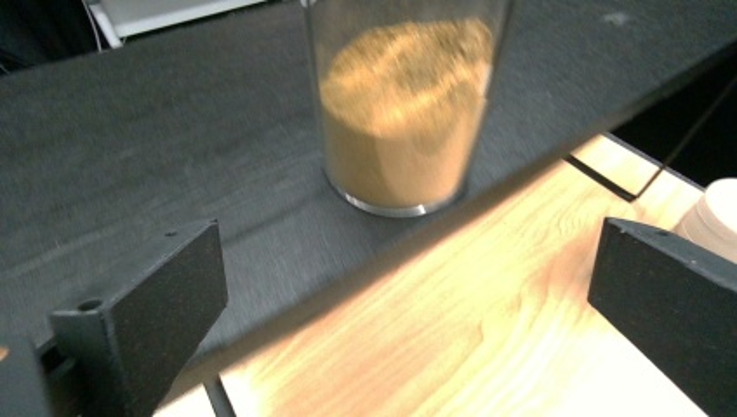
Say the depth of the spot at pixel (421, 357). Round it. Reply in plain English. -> The spot at pixel (421, 357) is at a depth of 0.28 metres.
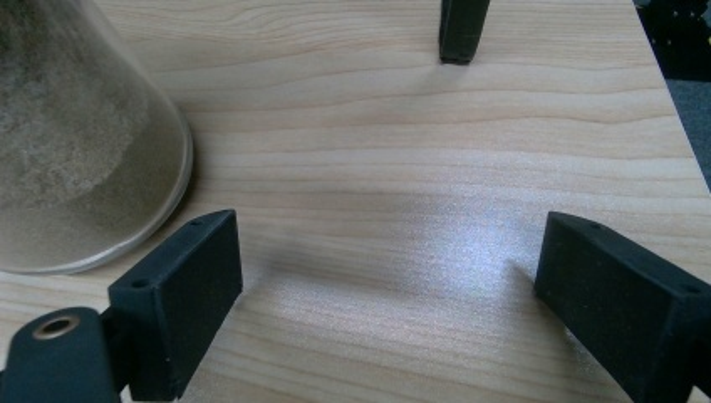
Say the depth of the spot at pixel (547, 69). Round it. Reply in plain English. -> The spot at pixel (547, 69) is at a depth of 0.08 metres.
